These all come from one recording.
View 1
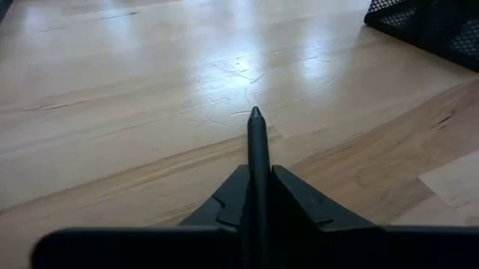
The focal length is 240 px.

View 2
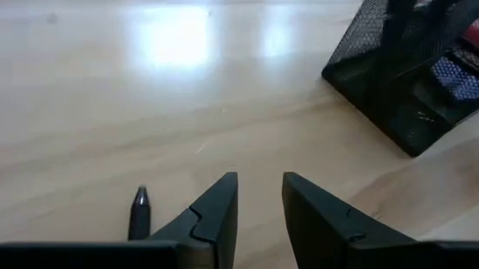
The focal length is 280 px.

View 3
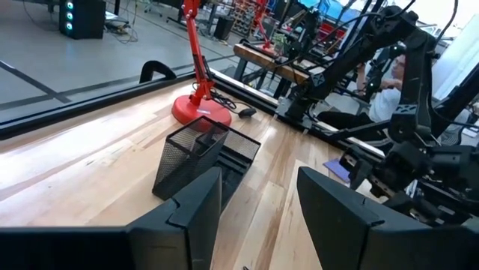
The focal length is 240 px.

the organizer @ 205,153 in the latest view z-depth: 32.7 cm
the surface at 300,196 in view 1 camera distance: 7.5 cm
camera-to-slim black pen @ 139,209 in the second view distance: 14.3 cm
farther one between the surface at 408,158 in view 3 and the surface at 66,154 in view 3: The surface at 408,158 in view 3
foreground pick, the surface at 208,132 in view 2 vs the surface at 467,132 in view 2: The surface at 208,132 in view 2
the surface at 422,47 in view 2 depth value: 22.1 cm
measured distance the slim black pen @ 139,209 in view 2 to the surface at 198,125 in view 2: 7.1 cm
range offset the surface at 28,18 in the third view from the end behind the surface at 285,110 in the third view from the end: 8.7 cm
